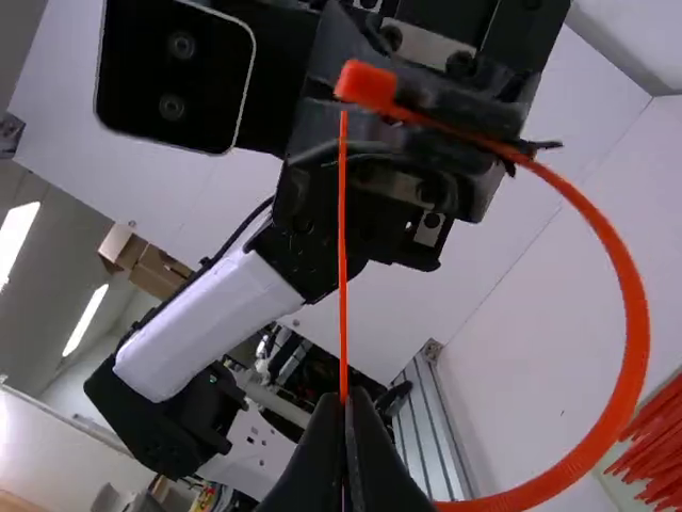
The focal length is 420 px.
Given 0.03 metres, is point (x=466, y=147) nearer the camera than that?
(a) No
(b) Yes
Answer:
(a) No
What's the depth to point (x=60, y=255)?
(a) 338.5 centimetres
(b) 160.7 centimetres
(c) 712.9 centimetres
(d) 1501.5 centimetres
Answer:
(a) 338.5 centimetres
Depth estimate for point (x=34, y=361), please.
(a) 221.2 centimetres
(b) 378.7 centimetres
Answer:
(b) 378.7 centimetres
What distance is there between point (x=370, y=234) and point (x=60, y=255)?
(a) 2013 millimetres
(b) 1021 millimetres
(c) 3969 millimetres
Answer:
(c) 3969 millimetres
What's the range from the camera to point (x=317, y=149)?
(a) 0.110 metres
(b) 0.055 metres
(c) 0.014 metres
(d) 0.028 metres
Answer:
(a) 0.110 metres
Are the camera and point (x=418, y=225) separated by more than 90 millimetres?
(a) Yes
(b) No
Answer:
(a) Yes
